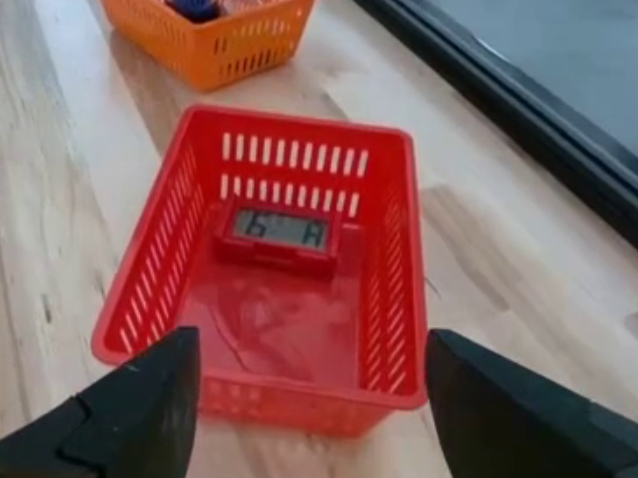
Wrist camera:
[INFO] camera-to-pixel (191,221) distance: 28.3 cm
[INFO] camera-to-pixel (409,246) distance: 23.4 cm
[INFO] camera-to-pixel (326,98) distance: 40.9 cm
